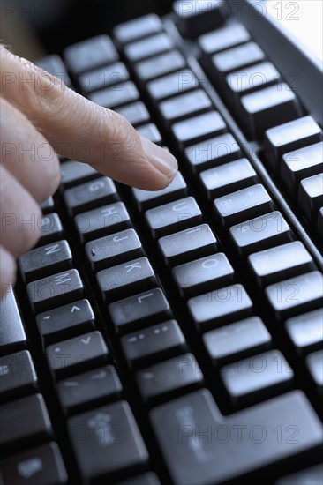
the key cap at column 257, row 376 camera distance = 21 cm.
